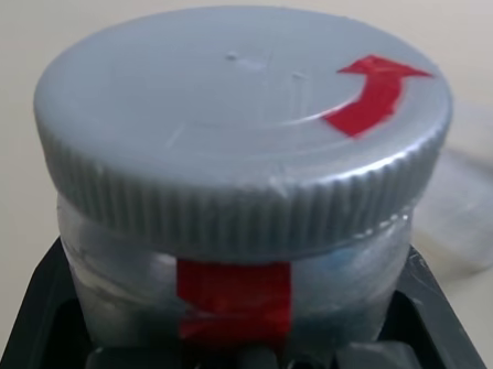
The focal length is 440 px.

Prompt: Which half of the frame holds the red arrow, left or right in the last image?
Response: right

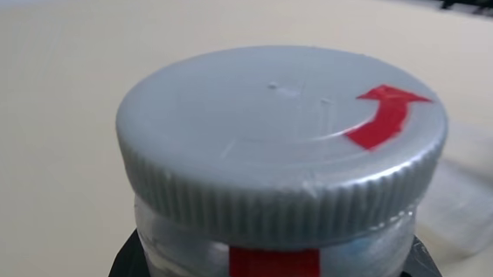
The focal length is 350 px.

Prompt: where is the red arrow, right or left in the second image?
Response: right

